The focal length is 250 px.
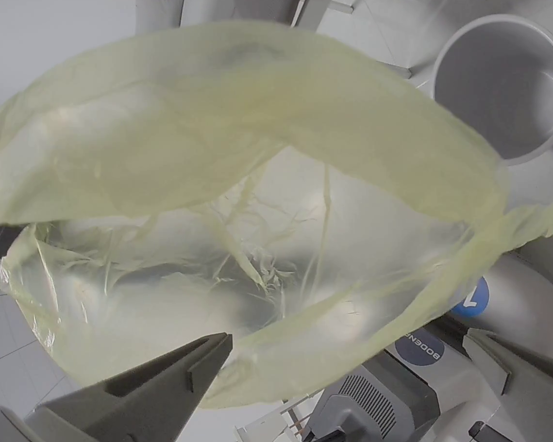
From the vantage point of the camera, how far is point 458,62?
0.304 metres

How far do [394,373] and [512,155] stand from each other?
0.389 metres

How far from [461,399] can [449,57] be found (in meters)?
0.527

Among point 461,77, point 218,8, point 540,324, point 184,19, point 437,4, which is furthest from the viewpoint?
point 184,19

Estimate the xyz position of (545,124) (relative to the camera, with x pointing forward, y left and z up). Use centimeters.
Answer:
(29.6, -52.7, 20.0)

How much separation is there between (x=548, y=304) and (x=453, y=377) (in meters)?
0.199

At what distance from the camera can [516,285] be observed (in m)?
0.271

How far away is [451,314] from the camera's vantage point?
37.5 centimetres

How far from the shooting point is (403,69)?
1.864 feet

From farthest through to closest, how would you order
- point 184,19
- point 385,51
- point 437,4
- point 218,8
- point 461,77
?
1. point 184,19
2. point 218,8
3. point 385,51
4. point 437,4
5. point 461,77

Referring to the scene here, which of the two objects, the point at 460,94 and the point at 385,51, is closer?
the point at 460,94

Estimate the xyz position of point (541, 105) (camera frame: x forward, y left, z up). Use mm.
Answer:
(294, -519, 242)

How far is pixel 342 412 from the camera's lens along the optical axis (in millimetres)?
332

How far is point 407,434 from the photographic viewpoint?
23.9cm

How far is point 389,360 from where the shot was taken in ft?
1.028

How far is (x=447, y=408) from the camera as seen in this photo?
0.238m

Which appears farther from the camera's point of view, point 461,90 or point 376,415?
point 461,90

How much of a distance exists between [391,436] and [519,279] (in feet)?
1.017

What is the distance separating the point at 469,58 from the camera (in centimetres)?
29.7

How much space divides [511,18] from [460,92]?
0.180 meters

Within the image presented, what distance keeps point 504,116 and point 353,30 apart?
0.612m

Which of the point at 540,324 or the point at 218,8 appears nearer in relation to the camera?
the point at 540,324

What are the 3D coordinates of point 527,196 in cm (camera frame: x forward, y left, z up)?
(37.4, -54.3, 5.1)
